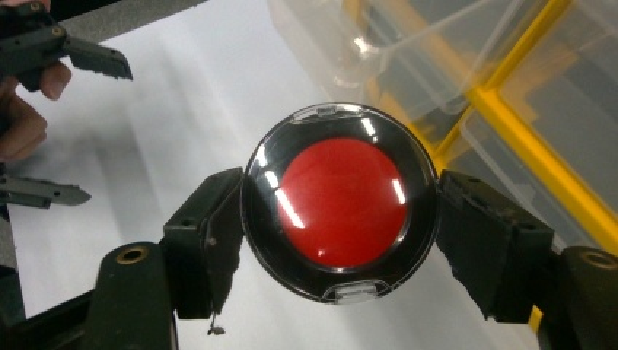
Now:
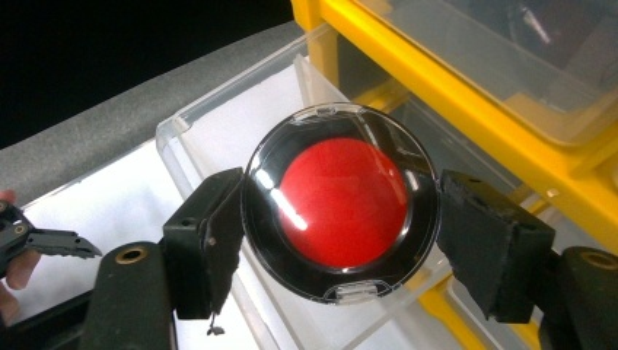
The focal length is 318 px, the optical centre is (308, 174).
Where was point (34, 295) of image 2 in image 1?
[54, 141]
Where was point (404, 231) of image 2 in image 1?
moved
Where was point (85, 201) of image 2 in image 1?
hidden
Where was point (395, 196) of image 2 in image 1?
moved
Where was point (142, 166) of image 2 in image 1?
[160, 37]
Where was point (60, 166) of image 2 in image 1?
hidden
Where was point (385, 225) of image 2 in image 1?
moved
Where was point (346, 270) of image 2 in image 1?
moved
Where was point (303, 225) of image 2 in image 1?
moved
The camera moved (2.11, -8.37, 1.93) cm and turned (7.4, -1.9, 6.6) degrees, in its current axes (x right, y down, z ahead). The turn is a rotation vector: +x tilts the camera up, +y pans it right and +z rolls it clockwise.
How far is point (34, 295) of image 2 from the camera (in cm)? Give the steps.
Same point in image 1: (54, 141)
Lens distortion: small
With the camera's turn undone = (54, 141) rotated by (-7.4, 1.9, -6.6) degrees = (71, 210)
Shift in y = 210 - 295 = -85 px
Pixels from centre = 210 - 174 = 36 px
Depth = (focal length · move down - pixels from centre · move ahead) / shift = (318 · (-8.37) - 36 · 1.93) / (-85) = (-2661.66 - 69.48) / (-85) = -2731.14 / (-85) = 32.1 cm
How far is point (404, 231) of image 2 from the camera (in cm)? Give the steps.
Same point in image 1: it moved, so can't triangulate
Estimated depth ≈ 8.3 cm
